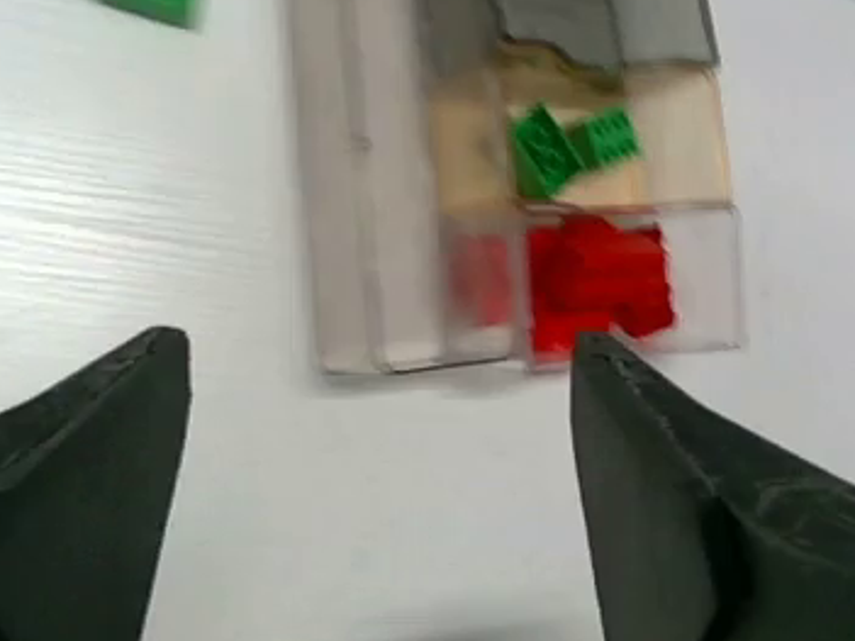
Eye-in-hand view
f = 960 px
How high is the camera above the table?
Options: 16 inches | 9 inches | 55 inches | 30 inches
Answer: 16 inches
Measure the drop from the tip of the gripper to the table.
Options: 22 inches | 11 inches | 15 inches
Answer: 11 inches
